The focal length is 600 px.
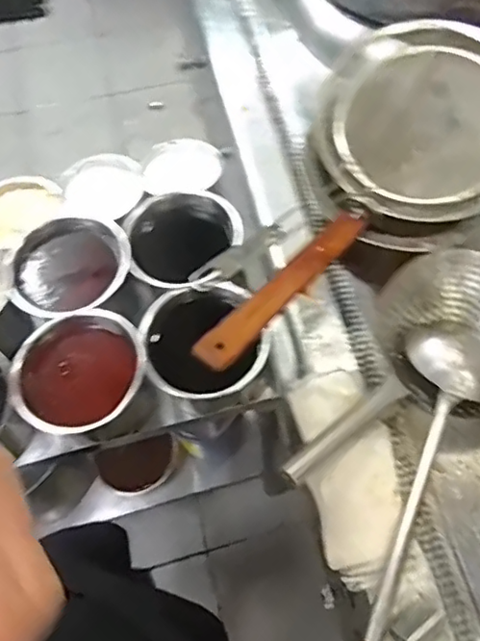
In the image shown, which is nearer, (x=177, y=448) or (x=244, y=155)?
(x=244, y=155)

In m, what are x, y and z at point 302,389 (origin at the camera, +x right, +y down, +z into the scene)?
(0.085, 0.091, 0.809)

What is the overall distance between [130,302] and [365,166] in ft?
1.386

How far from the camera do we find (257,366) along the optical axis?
2.452ft

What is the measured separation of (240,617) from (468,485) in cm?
90.5

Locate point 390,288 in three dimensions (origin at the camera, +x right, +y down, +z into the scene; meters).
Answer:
(0.213, -0.046, 0.844)

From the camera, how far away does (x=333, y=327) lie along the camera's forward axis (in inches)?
34.34

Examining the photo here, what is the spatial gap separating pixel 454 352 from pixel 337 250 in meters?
0.224

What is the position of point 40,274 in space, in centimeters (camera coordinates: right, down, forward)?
(-27.9, -6.6, 86.3)

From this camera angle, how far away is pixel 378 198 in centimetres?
79.9

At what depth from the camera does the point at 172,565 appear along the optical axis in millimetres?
1566

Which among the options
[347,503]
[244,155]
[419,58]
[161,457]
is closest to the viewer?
[347,503]

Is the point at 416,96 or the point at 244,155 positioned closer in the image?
the point at 416,96

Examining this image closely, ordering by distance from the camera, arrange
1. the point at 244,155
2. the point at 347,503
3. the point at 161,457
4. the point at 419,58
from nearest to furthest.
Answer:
1. the point at 347,503
2. the point at 419,58
3. the point at 244,155
4. the point at 161,457

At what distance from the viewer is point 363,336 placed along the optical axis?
3.003 feet

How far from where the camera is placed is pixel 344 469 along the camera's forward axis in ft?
2.520

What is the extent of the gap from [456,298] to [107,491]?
0.865 metres

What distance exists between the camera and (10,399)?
743mm

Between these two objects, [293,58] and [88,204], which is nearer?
[88,204]

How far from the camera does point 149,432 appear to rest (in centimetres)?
82.4

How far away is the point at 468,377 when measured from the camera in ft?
2.505

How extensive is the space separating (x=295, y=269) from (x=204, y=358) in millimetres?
160

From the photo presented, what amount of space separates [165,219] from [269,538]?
2.909 ft
